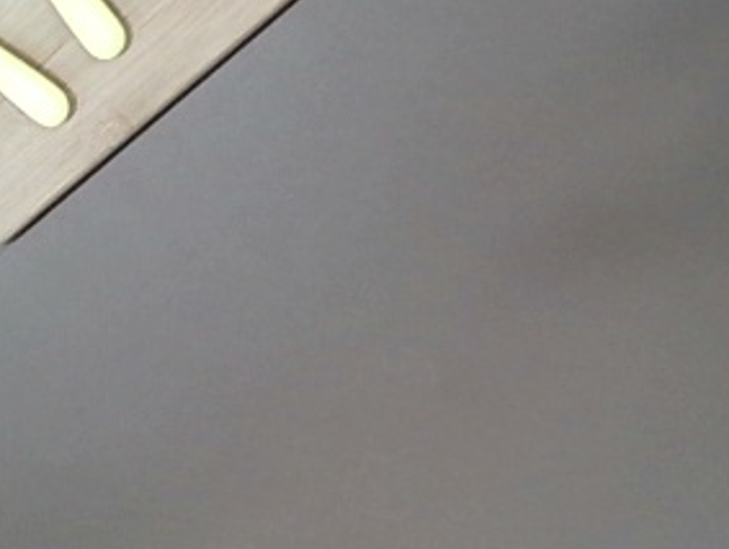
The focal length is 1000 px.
How long would a straight line from point <511, 395> to point <274, 81> be?
(A) 6.4cm
(B) 20.5cm
(C) 3.6cm
(D) 11.5cm
B

How much depth separates point <274, 81> from point <202, 532>?
(A) 8.2cm
(B) 4.5cm
A

What's the camera depth reading for point <191, 423>?
(A) 56.0cm
(B) 79.1cm
A

Range to point <511, 395>?
(A) 35.4cm
(B) 53.2cm
(C) 79.9cm
B

Is point <148, 480> out past 45cm from the camera?
(A) Yes
(B) No
A

